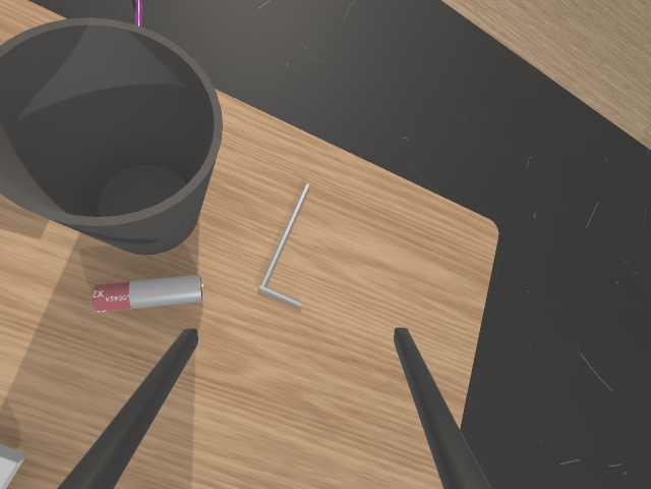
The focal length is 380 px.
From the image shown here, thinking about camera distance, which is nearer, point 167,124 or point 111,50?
point 111,50

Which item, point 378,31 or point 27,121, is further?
point 378,31

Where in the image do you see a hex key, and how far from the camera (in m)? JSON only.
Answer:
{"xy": [278, 253], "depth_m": 0.226}

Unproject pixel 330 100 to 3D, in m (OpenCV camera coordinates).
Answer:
(0.003, -0.100, 0.266)

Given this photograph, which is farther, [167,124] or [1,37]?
[1,37]

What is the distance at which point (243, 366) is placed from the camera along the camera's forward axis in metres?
0.21

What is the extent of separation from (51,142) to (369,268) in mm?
174

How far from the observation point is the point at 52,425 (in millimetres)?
180

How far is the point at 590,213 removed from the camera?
305 millimetres

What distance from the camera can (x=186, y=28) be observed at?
250 mm

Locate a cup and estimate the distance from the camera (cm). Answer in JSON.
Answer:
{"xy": [107, 131], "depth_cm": 18.4}

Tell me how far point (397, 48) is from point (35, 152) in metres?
0.25

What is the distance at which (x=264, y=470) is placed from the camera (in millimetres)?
199

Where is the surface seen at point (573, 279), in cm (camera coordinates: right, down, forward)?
(18.3, 2.6, 28.4)

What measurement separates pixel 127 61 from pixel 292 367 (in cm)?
16.6

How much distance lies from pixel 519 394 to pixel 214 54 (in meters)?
0.30

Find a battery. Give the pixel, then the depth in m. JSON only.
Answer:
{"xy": [148, 292], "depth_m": 0.192}

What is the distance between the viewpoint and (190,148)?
18.6 centimetres

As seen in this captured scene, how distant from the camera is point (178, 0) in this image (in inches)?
9.99

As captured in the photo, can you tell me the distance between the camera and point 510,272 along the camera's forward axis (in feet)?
0.89
